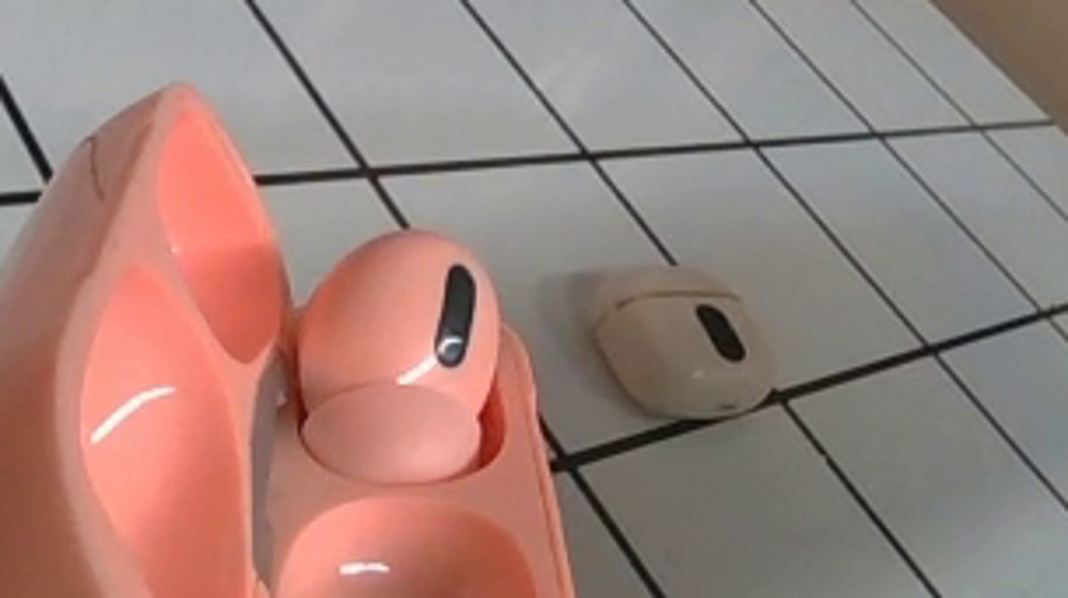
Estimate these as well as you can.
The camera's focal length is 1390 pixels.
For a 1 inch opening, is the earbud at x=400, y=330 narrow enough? Yep
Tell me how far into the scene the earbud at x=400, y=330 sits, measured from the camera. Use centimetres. Around 9.7 centimetres
